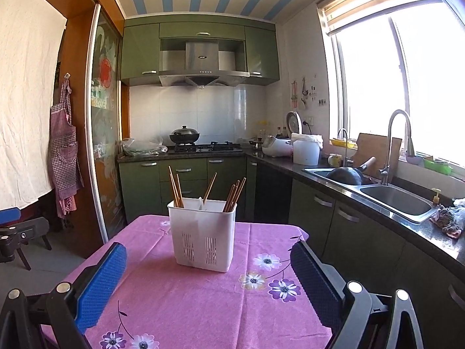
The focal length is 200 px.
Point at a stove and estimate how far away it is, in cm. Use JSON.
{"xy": [214, 146], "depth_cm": 215.7}
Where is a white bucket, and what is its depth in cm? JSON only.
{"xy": [201, 234], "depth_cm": 42.2}
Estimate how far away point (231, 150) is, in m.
2.026
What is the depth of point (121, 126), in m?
2.003
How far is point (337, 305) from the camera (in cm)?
6.0
